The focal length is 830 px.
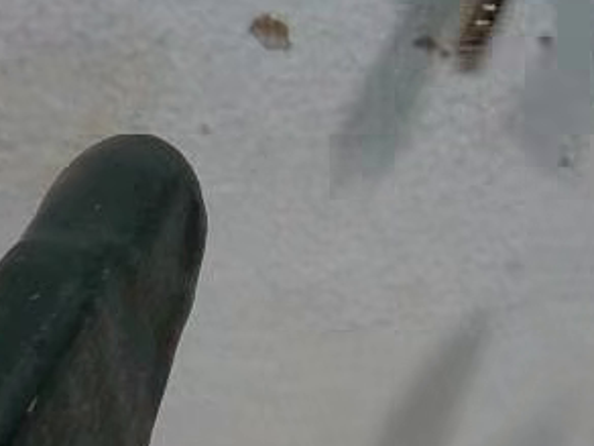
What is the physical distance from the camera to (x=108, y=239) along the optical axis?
0.260 feet

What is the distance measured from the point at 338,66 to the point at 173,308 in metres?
0.081

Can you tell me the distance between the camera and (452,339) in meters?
0.208

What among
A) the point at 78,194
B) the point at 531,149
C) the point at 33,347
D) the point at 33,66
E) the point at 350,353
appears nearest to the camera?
the point at 33,347

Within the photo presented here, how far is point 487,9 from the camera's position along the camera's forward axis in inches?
6.23

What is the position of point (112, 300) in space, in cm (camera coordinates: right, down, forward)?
(-1.6, 0.7, 7.4)

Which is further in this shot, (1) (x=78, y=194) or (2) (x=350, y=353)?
(2) (x=350, y=353)

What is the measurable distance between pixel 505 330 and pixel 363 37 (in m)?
0.090

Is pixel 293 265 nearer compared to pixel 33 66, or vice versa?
pixel 33 66

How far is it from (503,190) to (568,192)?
0.016 metres

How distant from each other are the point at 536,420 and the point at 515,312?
41mm

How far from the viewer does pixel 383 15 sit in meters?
0.157

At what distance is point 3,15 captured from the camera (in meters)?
0.149

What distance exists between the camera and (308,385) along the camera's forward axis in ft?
0.688

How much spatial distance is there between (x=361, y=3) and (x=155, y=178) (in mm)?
76

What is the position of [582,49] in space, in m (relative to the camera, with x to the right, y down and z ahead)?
(0.059, -0.036, 0.165)

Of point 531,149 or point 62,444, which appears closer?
point 62,444

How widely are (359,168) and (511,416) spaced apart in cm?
9.4

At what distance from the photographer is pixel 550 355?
0.216m

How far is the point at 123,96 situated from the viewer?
0.527 ft

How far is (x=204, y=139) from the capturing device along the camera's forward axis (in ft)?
0.551

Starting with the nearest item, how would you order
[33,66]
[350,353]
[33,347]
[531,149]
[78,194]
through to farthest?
[33,347] → [78,194] → [33,66] → [531,149] → [350,353]

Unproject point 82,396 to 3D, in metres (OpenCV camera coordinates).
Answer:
(-0.017, 0.014, 0.070)
